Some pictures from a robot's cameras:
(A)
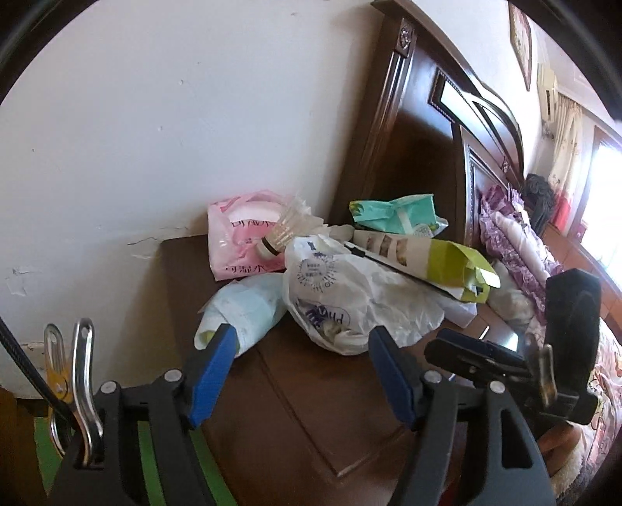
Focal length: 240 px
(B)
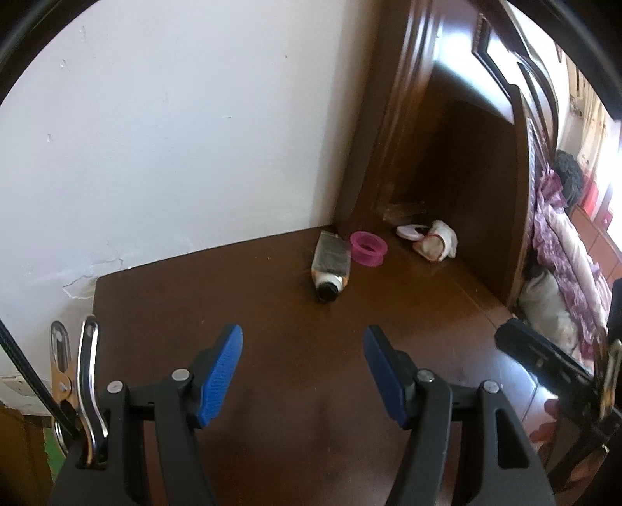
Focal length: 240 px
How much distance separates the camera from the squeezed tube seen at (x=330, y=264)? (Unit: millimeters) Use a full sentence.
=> From the viewpoint of this photo, the squeezed tube seen at (x=330, y=264) is 234 mm away.
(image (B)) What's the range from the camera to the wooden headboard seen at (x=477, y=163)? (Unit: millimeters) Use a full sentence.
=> The wooden headboard seen at (x=477, y=163) is at a depth of 243 mm.
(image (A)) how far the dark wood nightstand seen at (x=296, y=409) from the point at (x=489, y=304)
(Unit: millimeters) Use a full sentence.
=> Measured point to point, the dark wood nightstand seen at (x=296, y=409) and the point at (x=489, y=304) are 541 mm apart.
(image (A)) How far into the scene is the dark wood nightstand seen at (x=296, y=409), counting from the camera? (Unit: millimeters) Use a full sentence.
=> The dark wood nightstand seen at (x=296, y=409) lies at roughly 154 mm from the camera.
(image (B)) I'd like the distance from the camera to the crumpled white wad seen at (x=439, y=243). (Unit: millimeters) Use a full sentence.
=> The distance from the camera to the crumpled white wad seen at (x=439, y=243) is 264 mm.
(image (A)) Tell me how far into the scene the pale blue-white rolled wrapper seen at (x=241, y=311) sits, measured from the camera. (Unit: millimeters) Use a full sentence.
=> The distance between the lens and the pale blue-white rolled wrapper seen at (x=241, y=311) is 190 mm.
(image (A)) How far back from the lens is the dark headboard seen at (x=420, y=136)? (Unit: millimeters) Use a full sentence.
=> The dark headboard seen at (x=420, y=136) sits 395 mm from the camera.
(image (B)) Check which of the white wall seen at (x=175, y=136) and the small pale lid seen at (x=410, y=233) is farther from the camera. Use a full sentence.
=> Comparing the small pale lid seen at (x=410, y=233) and the white wall seen at (x=175, y=136), the more distant object is the small pale lid.
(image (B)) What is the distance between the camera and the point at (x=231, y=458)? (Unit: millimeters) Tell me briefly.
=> The depth of the point at (x=231, y=458) is 108 mm.
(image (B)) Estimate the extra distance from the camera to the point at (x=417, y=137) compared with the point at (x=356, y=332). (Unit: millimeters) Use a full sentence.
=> The point at (x=417, y=137) is farther from the camera than the point at (x=356, y=332) by 37 mm.
